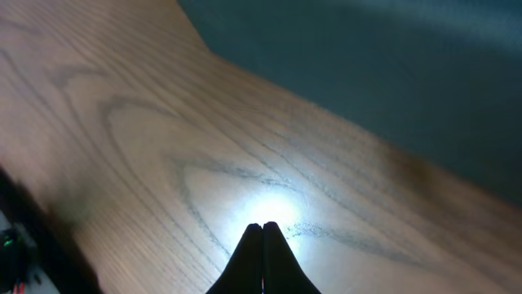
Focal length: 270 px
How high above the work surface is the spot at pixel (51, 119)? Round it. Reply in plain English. Measured up from the work surface, the spot at pixel (51, 119) is at 0 inches.
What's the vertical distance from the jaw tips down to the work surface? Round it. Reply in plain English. To bring its tips level with the work surface, the hand must descend 3 inches.
